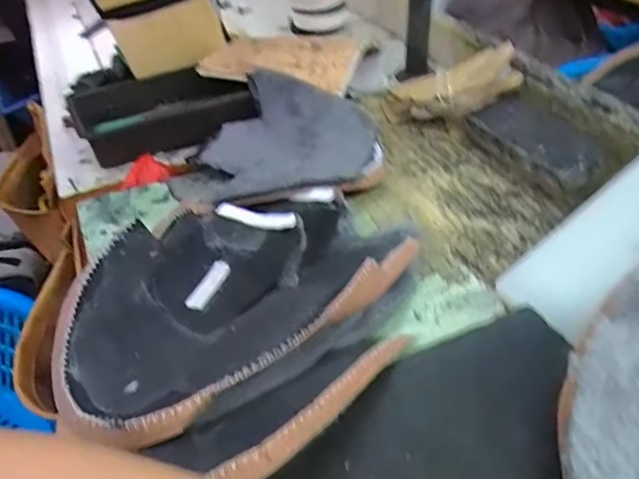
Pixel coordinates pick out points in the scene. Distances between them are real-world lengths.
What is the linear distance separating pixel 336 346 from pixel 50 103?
58.9 centimetres

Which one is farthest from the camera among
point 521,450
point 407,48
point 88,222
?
point 407,48

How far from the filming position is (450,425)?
1.119 ft

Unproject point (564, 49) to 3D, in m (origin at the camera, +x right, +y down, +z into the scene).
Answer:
(0.609, -0.472, 1.343)

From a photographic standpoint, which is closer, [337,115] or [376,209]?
[376,209]

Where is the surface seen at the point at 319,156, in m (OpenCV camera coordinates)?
(0.000, -0.093, 0.609)

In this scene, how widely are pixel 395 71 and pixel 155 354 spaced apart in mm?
556

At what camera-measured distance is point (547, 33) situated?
1324 mm

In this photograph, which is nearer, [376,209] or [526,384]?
[526,384]

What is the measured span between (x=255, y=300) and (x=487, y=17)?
3.145ft

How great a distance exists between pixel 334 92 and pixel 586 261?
1.161 feet

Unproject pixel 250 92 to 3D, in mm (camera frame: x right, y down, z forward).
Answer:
(-84, -179, 656)

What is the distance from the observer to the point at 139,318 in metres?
0.40

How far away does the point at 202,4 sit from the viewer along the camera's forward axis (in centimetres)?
69.3

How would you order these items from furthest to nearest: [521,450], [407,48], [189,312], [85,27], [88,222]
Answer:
1. [85,27]
2. [407,48]
3. [88,222]
4. [189,312]
5. [521,450]

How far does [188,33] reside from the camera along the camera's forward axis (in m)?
0.71

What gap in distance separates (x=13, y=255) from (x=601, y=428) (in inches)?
37.17

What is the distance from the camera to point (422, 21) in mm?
722

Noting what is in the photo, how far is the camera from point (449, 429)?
1.113 ft

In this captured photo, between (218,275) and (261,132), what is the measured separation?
0.841 ft

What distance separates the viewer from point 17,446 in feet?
0.71

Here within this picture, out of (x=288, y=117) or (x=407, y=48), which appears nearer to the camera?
(x=288, y=117)

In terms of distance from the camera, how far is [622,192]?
44.9 cm
